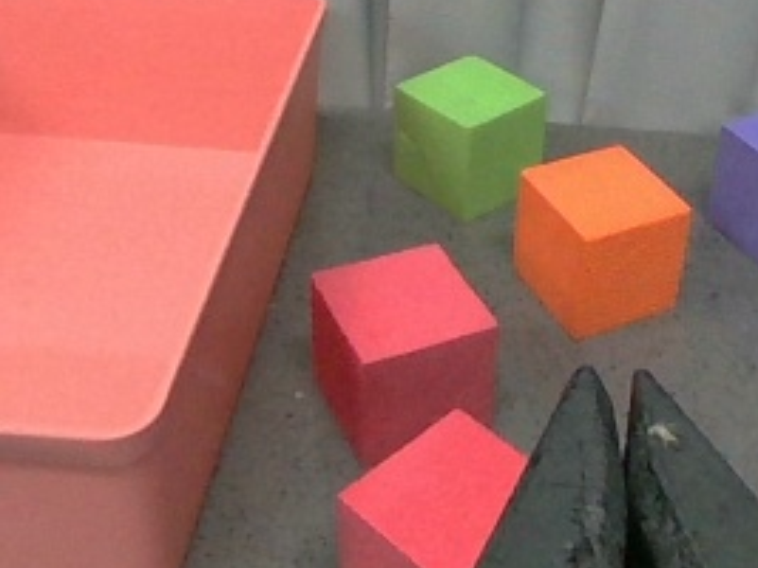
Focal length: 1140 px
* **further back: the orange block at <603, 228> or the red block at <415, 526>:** the orange block
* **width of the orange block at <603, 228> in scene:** 9.2 cm
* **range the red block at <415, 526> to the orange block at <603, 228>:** 18.9 cm
